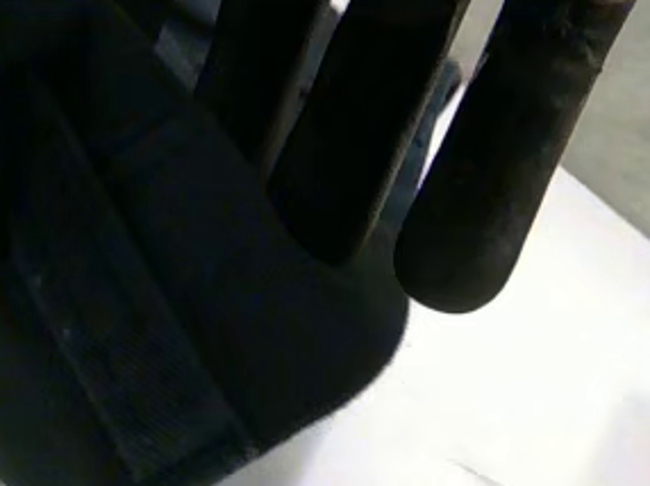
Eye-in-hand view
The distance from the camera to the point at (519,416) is 11 inches.
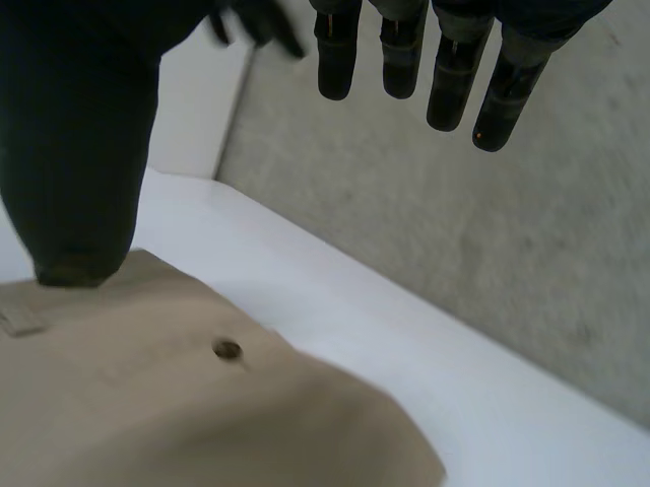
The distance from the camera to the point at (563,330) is 21 inches.
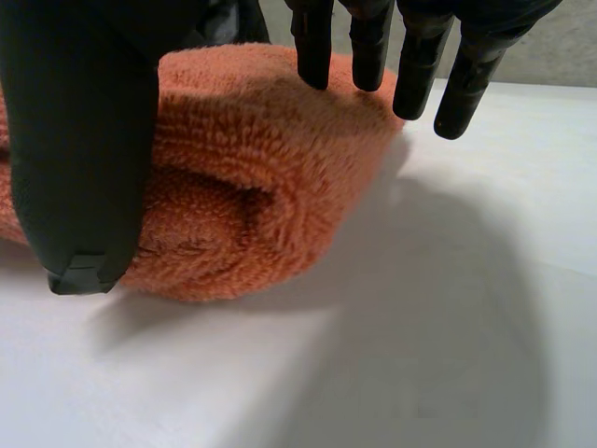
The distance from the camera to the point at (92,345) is 6 inches.
